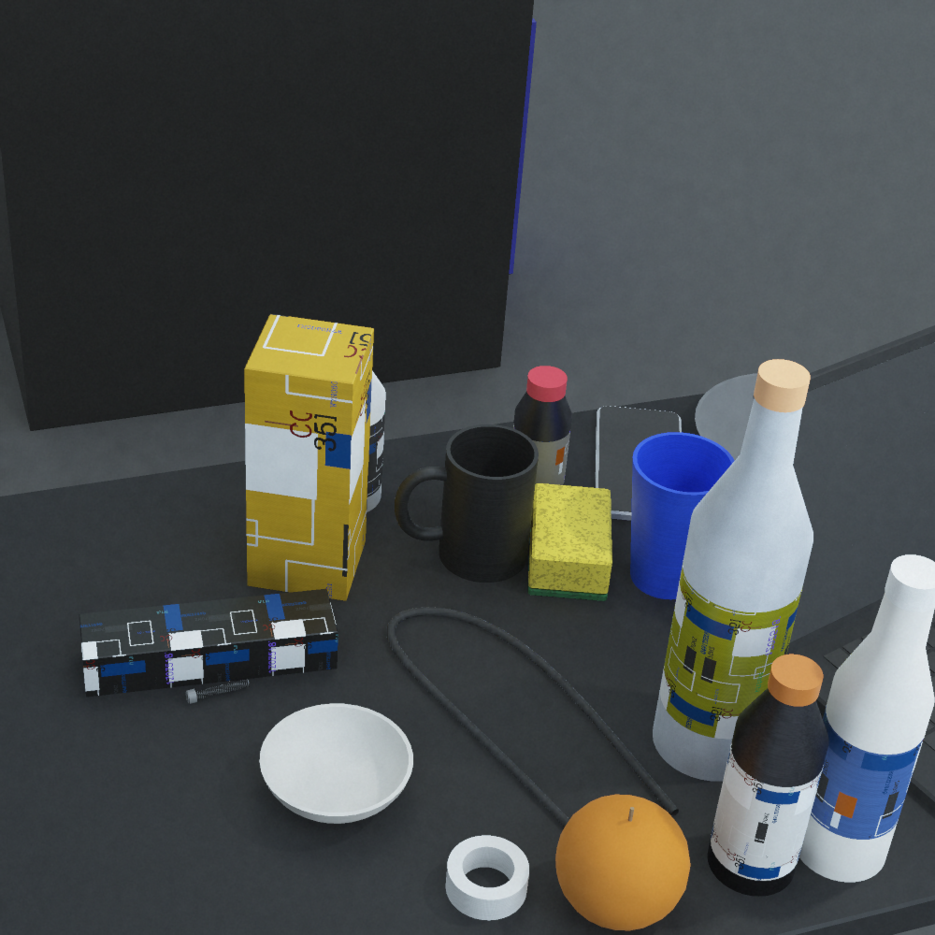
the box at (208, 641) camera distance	1.20 m.
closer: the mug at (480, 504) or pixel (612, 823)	Pixel (612, 823).
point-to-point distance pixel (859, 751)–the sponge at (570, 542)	0.32 m.
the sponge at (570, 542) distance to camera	1.30 m.
